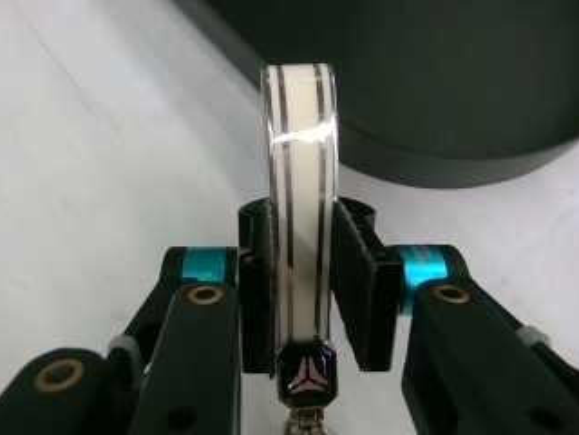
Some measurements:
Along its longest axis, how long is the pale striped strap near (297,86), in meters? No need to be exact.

approximately 0.07 m

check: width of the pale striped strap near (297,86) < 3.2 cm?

yes

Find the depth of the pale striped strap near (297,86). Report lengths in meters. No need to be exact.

approximately 0.09 m

